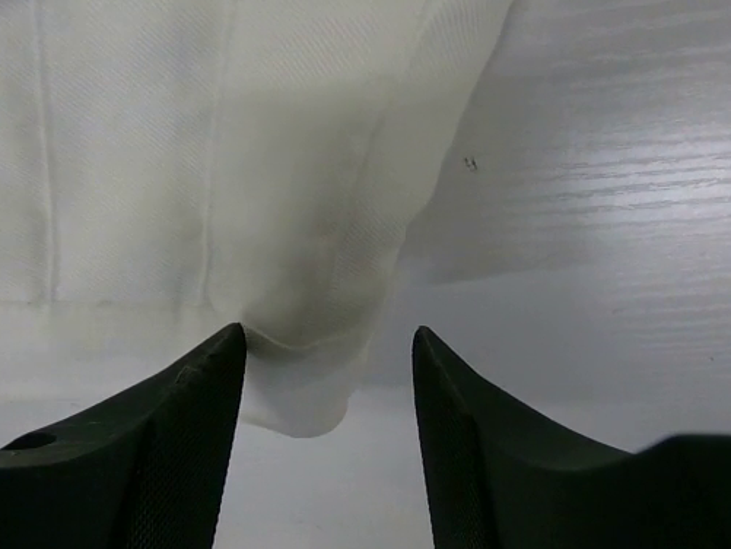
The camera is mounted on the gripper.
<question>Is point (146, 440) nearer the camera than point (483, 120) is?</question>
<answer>Yes</answer>
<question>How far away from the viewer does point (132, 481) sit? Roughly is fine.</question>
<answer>About 7 cm</answer>
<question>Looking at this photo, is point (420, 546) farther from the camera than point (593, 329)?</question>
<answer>Yes</answer>
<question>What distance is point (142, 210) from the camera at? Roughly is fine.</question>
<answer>About 15 cm</answer>
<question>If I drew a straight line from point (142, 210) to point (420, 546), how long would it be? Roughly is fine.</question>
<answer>About 17 cm</answer>
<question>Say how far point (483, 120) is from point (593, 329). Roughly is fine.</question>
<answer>About 8 cm</answer>
